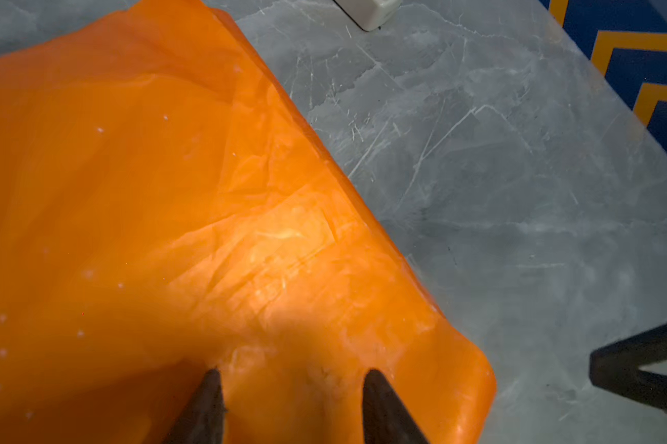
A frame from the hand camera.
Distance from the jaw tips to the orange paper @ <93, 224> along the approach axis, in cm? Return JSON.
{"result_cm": 1.9}
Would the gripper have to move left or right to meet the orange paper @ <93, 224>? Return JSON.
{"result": "left"}
